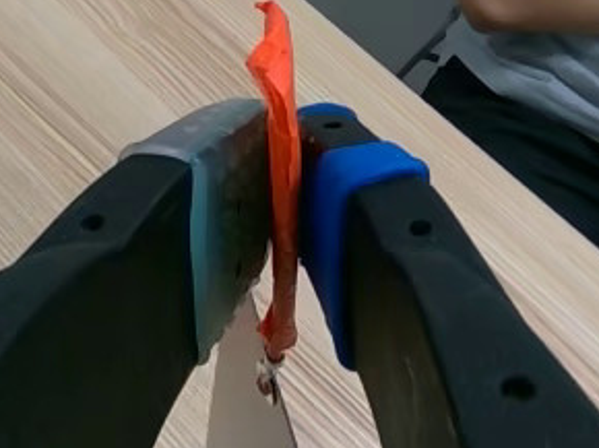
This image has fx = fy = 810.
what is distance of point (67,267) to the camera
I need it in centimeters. 8.1 cm
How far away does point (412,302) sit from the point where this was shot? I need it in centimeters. 8.0 cm
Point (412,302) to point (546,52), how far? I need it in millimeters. 760 mm
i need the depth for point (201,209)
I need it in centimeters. 10.5 cm
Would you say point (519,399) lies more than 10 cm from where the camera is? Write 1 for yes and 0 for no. 0
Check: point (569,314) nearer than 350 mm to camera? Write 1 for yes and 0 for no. 0
